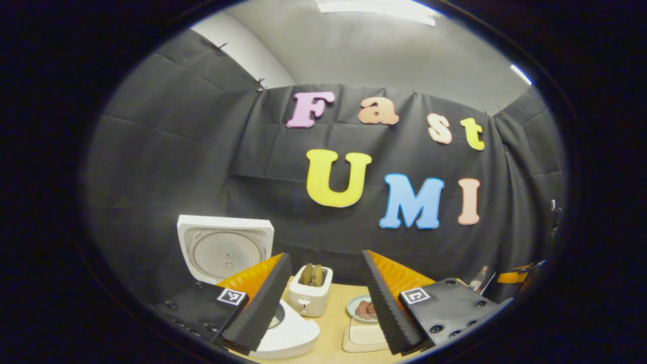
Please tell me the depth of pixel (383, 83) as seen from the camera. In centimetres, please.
188.7 centimetres
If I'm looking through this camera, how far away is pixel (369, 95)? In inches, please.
34.6 inches
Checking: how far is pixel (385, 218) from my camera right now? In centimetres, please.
76.6 centimetres
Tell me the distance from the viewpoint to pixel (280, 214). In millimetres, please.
848 millimetres
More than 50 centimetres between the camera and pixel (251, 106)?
Yes
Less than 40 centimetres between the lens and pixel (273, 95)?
No
